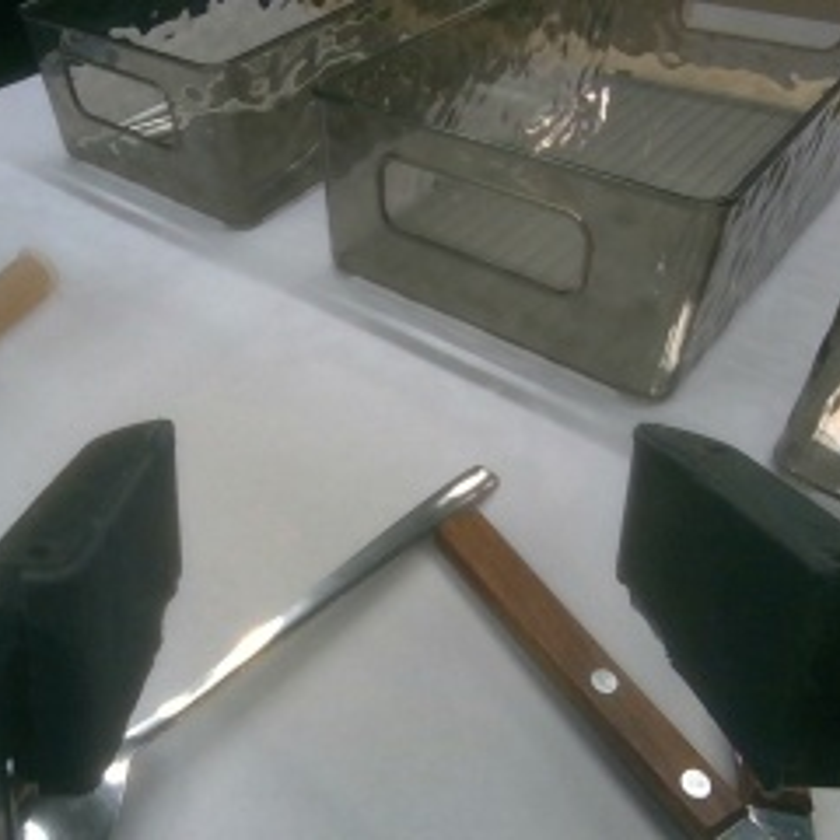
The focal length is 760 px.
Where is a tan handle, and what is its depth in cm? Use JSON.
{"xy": [701, 796], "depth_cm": 15.9}
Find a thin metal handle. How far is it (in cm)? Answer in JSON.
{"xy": [474, 484], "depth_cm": 23.4}
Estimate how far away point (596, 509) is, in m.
0.229
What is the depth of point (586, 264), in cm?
23.9
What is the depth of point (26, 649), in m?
0.067
